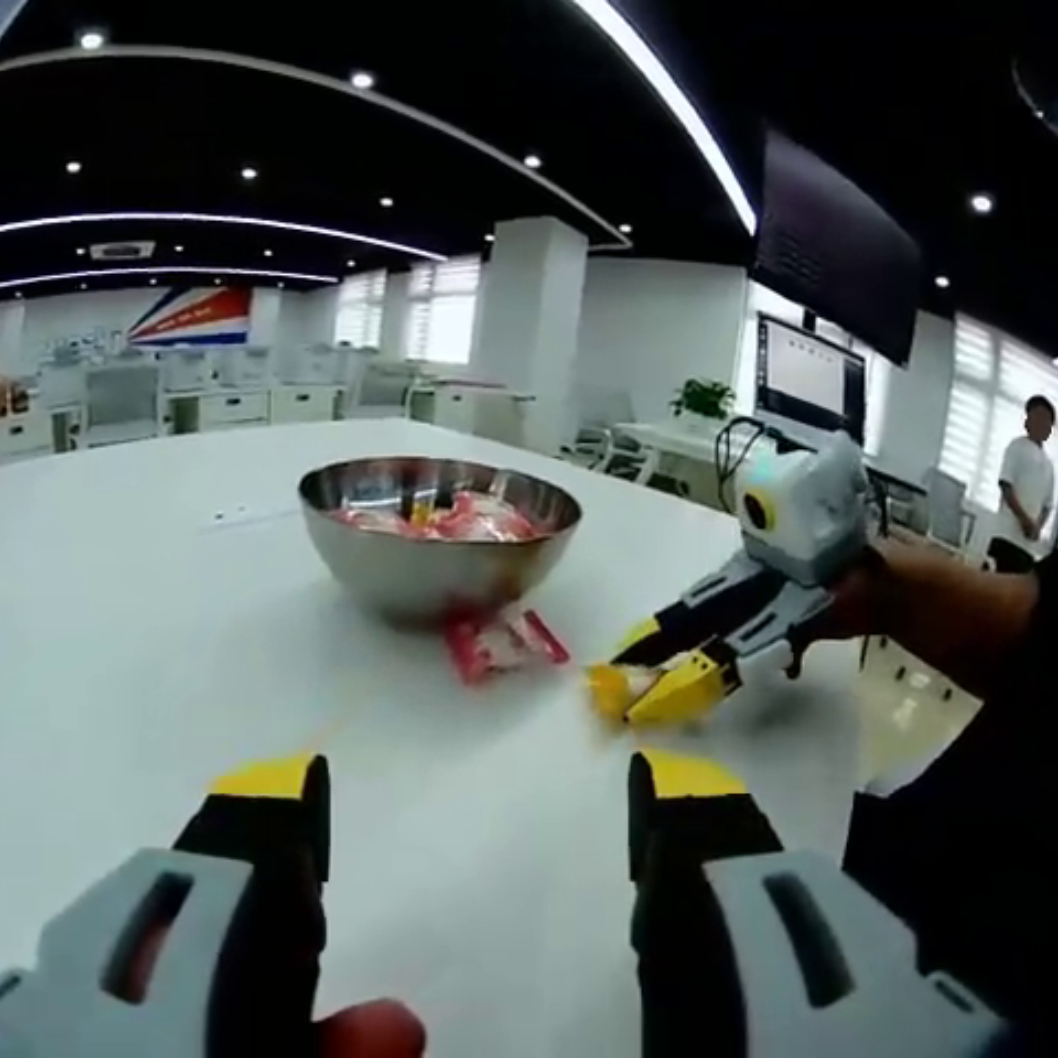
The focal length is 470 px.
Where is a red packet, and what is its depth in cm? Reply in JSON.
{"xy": [512, 640], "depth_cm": 28.4}
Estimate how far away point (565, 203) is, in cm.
356.5
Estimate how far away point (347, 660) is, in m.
0.274
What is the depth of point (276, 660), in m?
0.260
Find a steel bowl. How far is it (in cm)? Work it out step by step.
Pixel: (413, 583)
Opposite edges: (314, 541), (567, 541)
Size in the image = 567 - 314 = 253 px
Physical size ≈ 15.1 cm
Distance from the camera = focal length · physical size / size in the image = 470 · 15.1 / 253 = 28.1 cm
